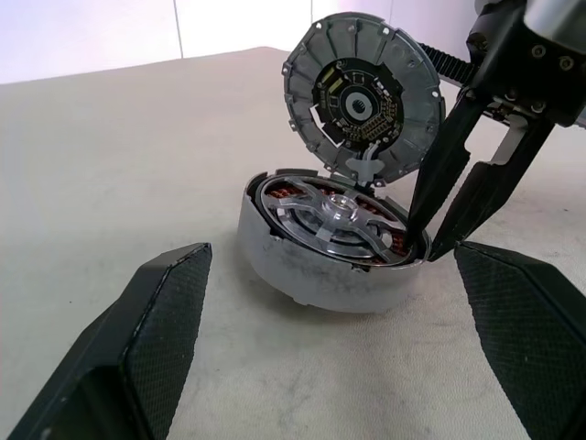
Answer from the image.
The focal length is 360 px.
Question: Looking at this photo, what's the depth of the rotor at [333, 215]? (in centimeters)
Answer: 15.3cm from the camera.

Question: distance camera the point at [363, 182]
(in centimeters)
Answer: 18.0cm or so.

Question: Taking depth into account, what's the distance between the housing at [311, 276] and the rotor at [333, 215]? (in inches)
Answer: Around 1.2in, point to point.

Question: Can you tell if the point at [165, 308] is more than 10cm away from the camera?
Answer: No.

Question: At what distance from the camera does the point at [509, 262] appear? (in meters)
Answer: About 0.077m from the camera.

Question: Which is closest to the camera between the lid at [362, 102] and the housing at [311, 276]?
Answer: The housing, I think.

